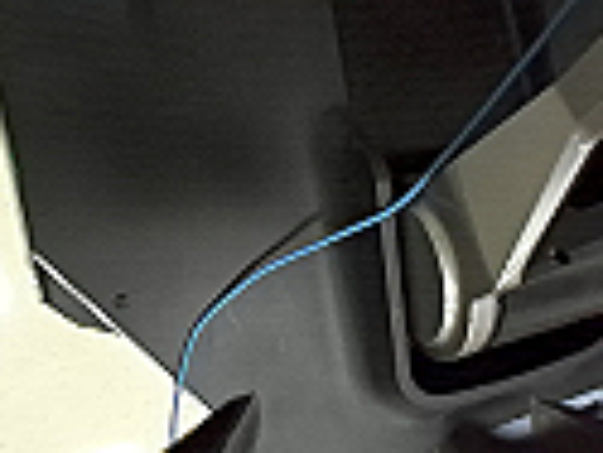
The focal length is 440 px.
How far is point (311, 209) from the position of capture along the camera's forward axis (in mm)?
311

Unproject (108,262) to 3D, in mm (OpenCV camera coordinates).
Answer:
(-123, 23, 287)

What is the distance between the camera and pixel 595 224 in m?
0.22

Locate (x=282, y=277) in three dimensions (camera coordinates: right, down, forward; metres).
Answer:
(-0.013, 0.035, 0.307)

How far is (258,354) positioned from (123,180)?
0.15 metres

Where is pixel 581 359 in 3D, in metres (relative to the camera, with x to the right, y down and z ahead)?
(0.227, 0.108, 0.344)

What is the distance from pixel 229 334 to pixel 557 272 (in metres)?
0.21

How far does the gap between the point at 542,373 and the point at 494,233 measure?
0.520 feet

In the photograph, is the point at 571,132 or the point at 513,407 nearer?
the point at 571,132

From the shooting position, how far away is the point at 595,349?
0.35 m

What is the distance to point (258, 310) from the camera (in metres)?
0.30

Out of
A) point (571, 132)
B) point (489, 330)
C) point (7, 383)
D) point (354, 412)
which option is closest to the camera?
point (571, 132)

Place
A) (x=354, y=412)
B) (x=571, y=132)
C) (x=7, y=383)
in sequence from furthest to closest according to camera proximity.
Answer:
(x=7, y=383), (x=354, y=412), (x=571, y=132)

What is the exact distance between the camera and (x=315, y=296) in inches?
12.25

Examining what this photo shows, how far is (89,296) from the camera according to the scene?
0.28m

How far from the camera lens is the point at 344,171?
0.32m

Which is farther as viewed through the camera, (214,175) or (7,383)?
(7,383)

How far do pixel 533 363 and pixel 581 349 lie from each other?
47 millimetres

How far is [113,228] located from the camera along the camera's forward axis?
28.8 centimetres

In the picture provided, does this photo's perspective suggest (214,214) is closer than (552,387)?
Yes

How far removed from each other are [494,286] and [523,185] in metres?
0.06

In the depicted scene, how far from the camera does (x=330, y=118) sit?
0.32 m

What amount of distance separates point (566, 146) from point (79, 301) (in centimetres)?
29.8
